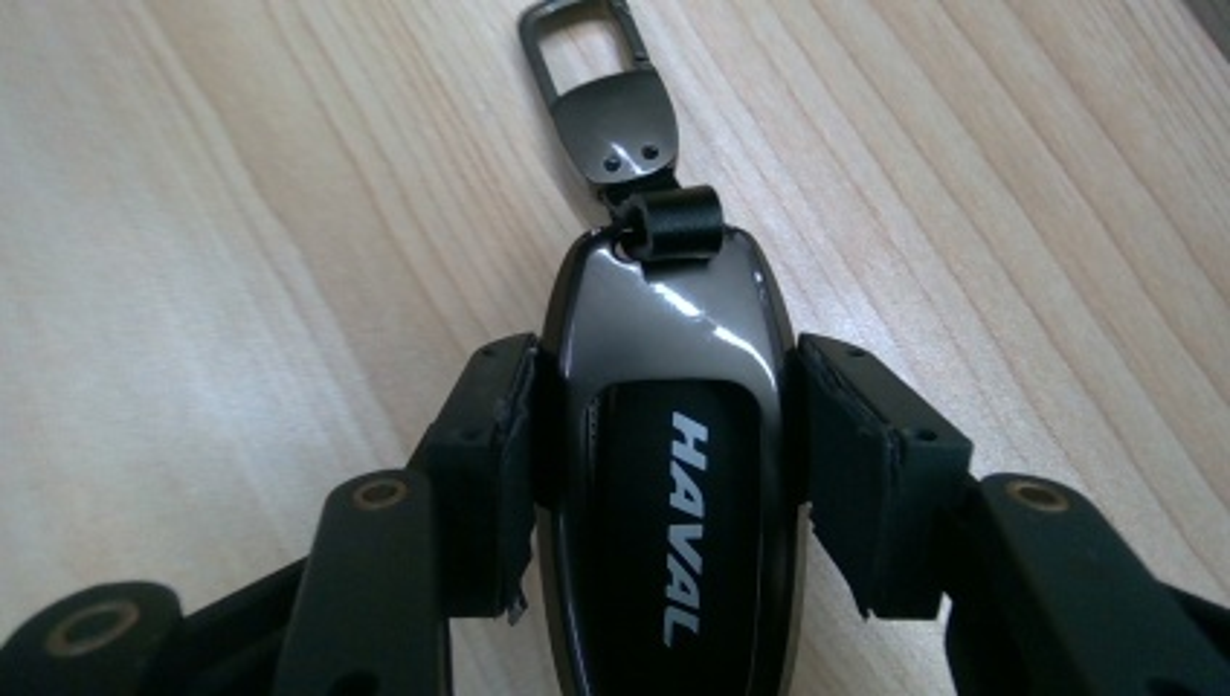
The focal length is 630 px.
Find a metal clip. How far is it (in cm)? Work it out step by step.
Location: (613, 114)
Edges: (552, 113), (654, 70)
Size in pixels = √((654 - 552)² + (113 - 70)²) = 111 px
Actual size ≈ 2.0 cm
Distance = focal length × actual size / size in pixels = 630 × 2.0 / 111 = 11.4 cm
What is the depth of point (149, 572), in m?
0.119
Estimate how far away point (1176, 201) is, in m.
0.116
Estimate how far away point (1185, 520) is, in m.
0.112
